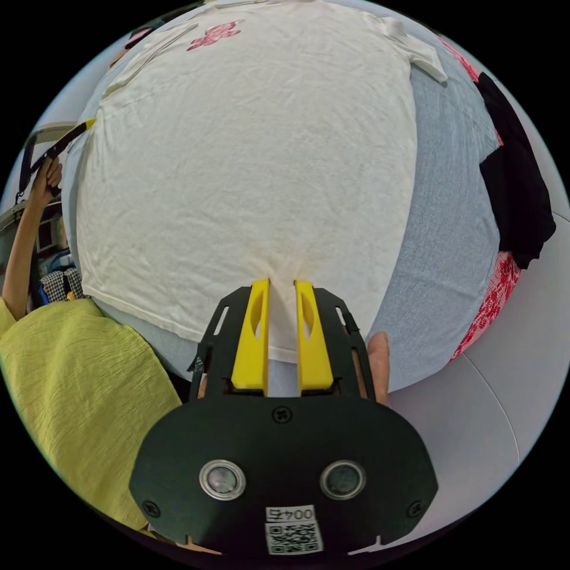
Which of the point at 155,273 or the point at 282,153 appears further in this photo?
the point at 155,273

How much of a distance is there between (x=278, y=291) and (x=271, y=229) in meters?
0.084

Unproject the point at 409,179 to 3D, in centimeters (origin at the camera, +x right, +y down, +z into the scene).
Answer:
(16.3, -14.6, 15.2)

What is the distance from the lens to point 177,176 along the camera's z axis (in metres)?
0.169

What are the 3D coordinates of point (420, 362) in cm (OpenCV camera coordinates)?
(31.2, 16.7, 28.9)

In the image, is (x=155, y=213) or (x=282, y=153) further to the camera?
(x=155, y=213)

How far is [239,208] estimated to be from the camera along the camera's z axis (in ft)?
0.617

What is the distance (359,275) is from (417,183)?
16.0 centimetres

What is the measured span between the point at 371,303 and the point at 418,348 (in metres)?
0.185

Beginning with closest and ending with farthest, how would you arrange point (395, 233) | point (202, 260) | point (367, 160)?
point (367, 160) → point (395, 233) → point (202, 260)

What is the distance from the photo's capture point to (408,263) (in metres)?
0.204

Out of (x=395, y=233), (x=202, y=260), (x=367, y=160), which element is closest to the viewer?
(x=367, y=160)

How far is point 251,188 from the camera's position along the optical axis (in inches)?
6.98

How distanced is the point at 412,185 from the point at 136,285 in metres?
0.480

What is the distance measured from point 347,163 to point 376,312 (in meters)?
0.211

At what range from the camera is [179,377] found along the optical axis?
1.168 feet

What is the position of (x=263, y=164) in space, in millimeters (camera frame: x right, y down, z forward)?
(-26, -150, 165)

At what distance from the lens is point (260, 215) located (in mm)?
191

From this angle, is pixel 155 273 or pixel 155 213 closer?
pixel 155 213

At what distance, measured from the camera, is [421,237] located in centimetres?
18.6

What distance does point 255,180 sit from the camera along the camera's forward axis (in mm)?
173

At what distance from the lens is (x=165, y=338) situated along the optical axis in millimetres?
294

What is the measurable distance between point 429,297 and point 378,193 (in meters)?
0.195
